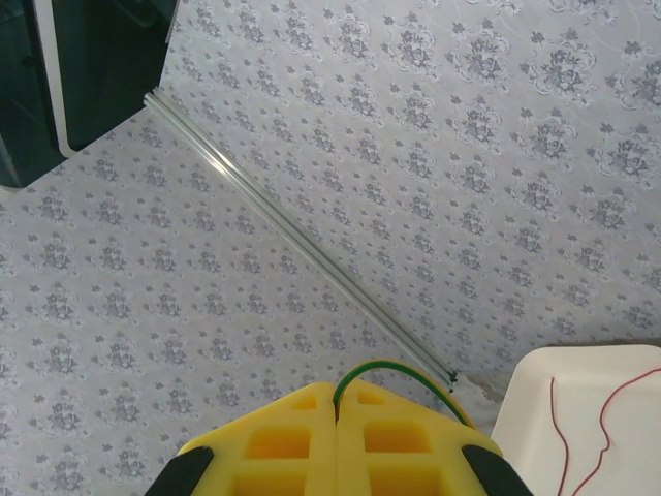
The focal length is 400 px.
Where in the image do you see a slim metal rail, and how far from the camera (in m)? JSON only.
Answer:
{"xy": [300, 238], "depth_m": 0.913}

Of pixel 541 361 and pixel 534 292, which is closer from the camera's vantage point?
pixel 534 292

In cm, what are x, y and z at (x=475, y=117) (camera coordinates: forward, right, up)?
(52.1, 18.6, 17.0)

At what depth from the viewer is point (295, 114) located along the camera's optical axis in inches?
26.83

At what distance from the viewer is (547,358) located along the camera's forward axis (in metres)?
0.729

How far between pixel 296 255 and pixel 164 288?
29.0cm

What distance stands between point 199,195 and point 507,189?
1.938ft

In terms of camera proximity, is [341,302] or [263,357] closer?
[263,357]

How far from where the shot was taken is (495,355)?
34.51 inches

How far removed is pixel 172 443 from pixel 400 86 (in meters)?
0.683

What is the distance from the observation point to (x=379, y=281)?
90.8 centimetres

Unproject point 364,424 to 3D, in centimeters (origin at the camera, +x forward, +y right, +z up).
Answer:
(7.1, 0.6, -3.1)

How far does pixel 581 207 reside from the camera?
1.743 ft

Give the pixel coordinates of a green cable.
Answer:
(384,365)

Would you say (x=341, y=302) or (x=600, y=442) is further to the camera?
(x=341, y=302)

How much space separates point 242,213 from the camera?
34.57 inches

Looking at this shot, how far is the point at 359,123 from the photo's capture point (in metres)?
0.626

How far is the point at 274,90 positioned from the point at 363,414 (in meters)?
0.671

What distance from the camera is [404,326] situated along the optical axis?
3.207ft
